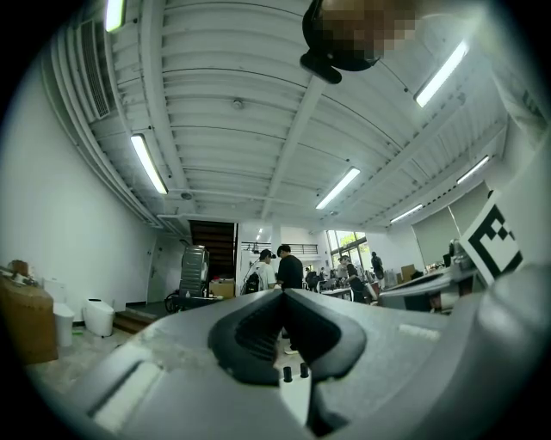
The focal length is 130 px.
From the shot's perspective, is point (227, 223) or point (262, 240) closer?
point (227, 223)

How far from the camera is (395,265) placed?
4253 mm

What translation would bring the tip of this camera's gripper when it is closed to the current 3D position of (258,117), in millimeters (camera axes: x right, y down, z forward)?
(-259, -1316, 1169)

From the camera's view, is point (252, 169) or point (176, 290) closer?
point (252, 169)

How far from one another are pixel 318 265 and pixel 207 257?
4.826 meters

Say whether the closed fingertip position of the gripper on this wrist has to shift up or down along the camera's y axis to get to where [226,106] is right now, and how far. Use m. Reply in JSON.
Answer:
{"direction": "up", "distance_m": 1.373}

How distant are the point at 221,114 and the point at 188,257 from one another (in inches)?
112.40

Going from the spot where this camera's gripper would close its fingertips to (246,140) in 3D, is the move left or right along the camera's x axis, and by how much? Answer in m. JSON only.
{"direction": "left", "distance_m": 0.456}

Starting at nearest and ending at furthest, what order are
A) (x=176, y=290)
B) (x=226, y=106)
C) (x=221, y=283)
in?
1. (x=226, y=106)
2. (x=221, y=283)
3. (x=176, y=290)

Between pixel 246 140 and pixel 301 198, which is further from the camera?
pixel 301 198

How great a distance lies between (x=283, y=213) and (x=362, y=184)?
79.98 inches

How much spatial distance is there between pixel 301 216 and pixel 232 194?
204.5cm

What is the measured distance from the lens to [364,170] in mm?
2093

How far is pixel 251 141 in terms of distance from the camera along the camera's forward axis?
156.8 centimetres

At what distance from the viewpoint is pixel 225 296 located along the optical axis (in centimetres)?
225.1

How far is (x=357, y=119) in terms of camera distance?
125.8 cm

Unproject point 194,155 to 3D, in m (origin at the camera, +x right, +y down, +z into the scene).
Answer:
(-1.295, -1.034, 1.621)

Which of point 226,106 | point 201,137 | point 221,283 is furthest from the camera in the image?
point 221,283

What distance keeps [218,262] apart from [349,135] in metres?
4.616

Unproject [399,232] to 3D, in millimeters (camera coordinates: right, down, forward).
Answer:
(4937, 382, 4263)

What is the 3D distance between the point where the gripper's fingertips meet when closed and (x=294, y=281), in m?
2.108

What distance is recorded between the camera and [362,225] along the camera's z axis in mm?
4371

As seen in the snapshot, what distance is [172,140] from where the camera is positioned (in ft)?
4.209

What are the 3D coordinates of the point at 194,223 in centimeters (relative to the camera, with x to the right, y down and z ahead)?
(-233.1, 1.7, 315.9)

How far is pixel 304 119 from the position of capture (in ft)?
3.928

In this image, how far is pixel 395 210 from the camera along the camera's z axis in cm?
322.4

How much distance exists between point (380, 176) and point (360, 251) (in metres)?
5.218
